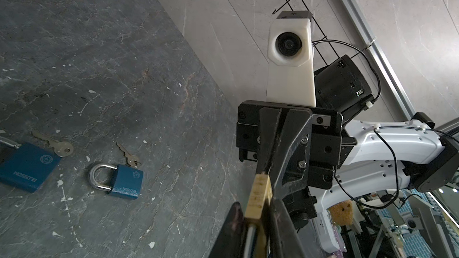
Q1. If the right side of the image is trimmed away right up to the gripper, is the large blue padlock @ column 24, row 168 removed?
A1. no

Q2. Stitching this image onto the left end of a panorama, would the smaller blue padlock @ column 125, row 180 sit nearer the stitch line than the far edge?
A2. no

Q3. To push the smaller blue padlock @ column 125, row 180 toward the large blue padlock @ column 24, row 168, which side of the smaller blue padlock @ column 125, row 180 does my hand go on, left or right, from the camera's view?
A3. right

